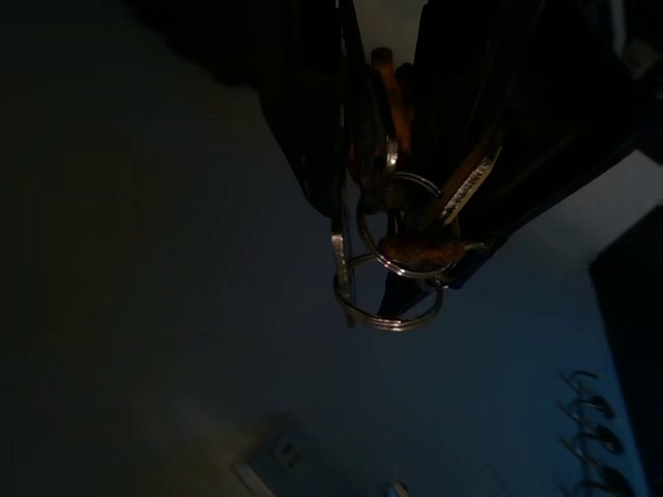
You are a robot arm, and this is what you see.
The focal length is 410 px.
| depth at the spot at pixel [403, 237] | 8 cm. |
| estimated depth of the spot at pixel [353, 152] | 8 cm. |
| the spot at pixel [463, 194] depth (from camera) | 7 cm. |
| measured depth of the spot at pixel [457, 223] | 8 cm. |
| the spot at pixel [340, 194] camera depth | 8 cm. |
